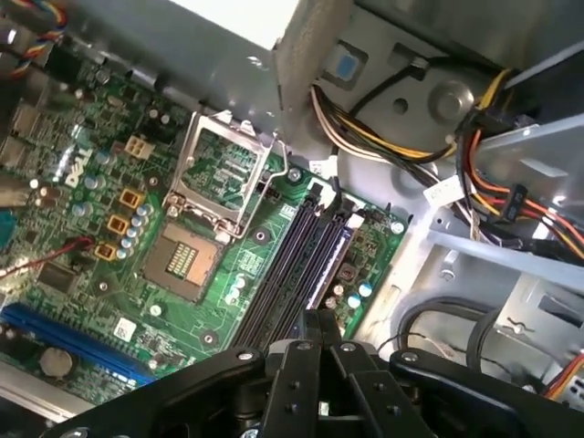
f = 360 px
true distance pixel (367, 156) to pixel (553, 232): 12 cm
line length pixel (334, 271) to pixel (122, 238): 13 cm
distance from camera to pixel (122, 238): 23 cm
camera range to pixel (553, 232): 21 cm
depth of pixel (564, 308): 19 cm
